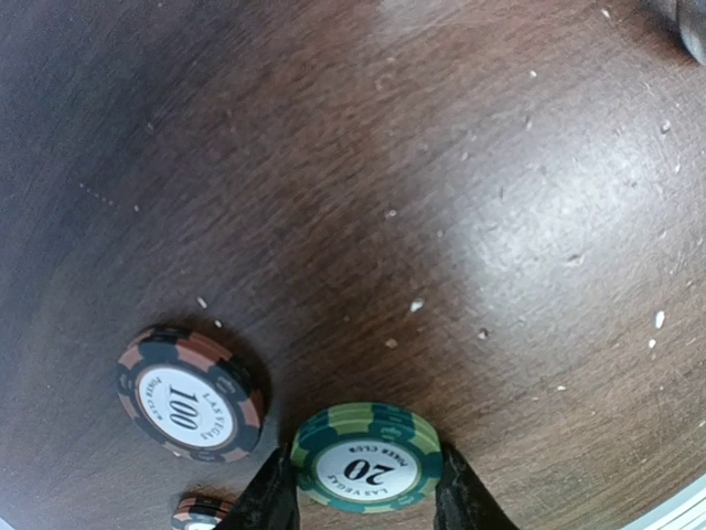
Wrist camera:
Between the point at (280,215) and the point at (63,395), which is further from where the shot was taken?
The point at (63,395) is further away.
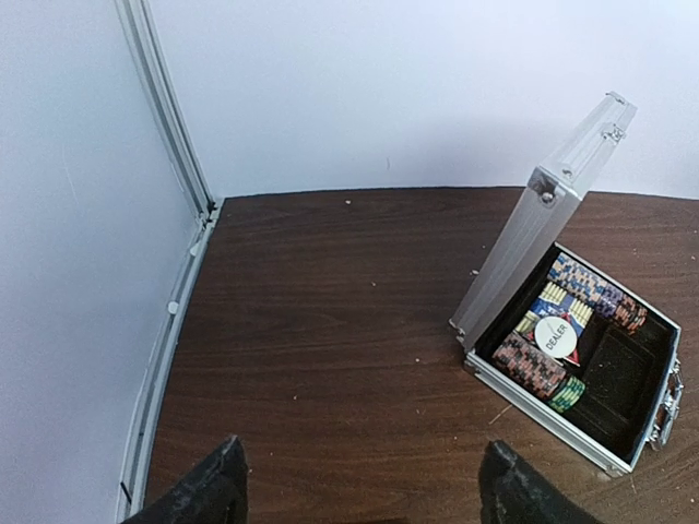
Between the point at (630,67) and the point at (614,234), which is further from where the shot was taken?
The point at (614,234) is further away.
